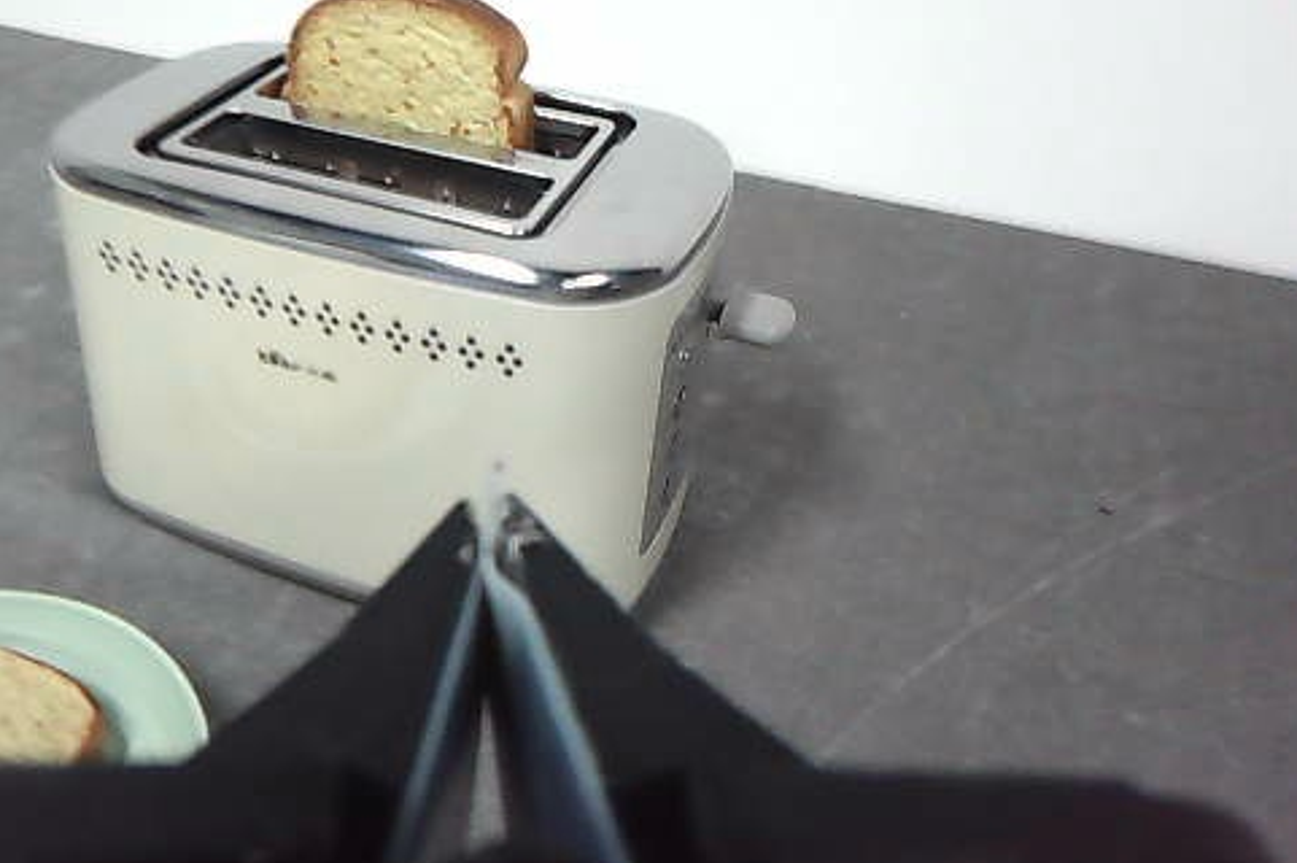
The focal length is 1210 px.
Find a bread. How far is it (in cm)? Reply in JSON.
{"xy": [419, 57], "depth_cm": 46.5}
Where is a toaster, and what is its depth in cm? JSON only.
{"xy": [346, 324], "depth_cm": 41.7}
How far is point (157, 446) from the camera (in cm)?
49.3
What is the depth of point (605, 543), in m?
0.448
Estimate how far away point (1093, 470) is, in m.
0.596
